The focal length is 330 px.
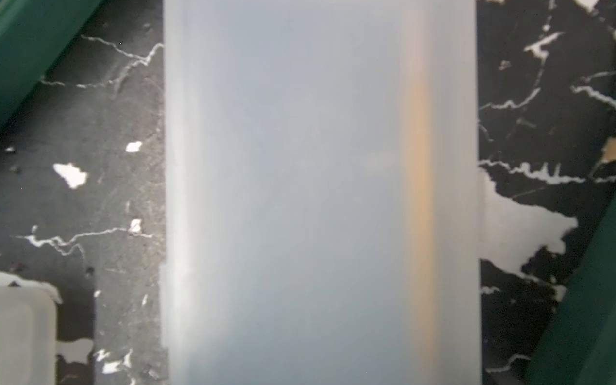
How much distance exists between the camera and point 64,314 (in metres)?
0.102

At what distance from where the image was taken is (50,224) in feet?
0.333

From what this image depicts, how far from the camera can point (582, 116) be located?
0.296 ft

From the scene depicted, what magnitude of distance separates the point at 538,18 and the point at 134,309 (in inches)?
5.65

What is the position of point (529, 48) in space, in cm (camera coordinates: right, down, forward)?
(6.6, -4.0, 9.0)

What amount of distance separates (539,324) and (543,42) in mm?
79

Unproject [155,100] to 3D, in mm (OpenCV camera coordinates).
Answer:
(-44, -25, 98)

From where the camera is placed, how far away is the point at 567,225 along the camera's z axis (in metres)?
0.092

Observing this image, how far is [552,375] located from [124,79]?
143 millimetres

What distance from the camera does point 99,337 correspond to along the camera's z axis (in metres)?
0.102

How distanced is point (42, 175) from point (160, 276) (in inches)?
1.70

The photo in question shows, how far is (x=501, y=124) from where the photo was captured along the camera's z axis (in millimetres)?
92

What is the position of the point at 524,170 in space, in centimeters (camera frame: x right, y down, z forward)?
(6.5, -0.6, 9.2)

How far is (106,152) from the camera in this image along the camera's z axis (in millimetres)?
100

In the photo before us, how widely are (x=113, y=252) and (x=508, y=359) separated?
121 millimetres

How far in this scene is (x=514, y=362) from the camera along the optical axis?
9.5 cm

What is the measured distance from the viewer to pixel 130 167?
99 mm

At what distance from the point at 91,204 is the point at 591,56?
0.153 meters
